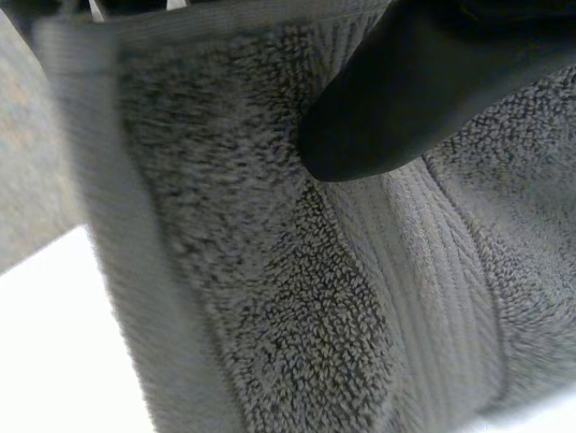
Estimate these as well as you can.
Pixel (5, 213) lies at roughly 56 centimeters from the camera.
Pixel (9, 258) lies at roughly 57 centimeters from the camera.
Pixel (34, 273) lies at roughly 52 centimeters from the camera.
